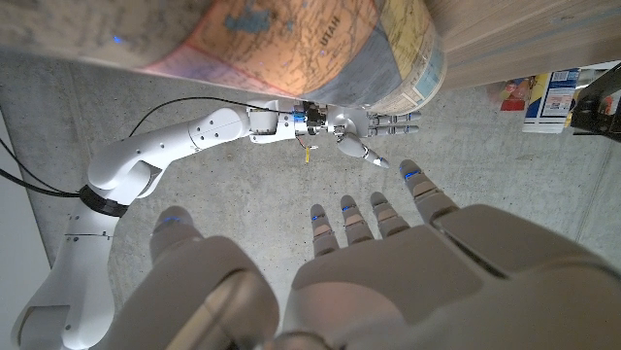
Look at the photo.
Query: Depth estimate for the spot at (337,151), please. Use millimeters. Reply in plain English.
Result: Relative to the camera, the spot at (337,151) sits at a depth of 918 millimeters.
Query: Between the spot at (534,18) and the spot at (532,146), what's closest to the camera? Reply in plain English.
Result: Between the spot at (532,146) and the spot at (534,18), the nearer to the camera turns out to be the spot at (534,18).
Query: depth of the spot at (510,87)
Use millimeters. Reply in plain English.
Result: In camera coordinates, the spot at (510,87) has a depth of 785 millimeters.
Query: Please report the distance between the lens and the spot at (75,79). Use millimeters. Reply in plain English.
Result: Looking through the camera, the spot at (75,79) is about 789 millimeters away.
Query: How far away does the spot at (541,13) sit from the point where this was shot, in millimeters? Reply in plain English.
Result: From where the picture was taken, the spot at (541,13) is about 249 millimeters away.
